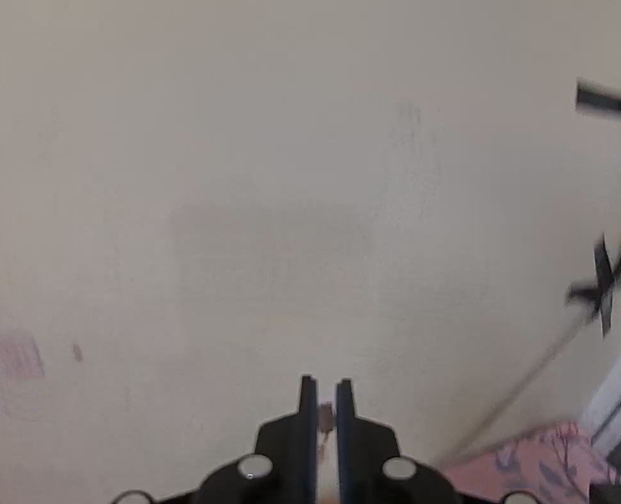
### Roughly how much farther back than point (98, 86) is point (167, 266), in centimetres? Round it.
4 cm

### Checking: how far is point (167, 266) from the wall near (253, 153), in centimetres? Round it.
6 cm

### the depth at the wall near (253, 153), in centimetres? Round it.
16 cm

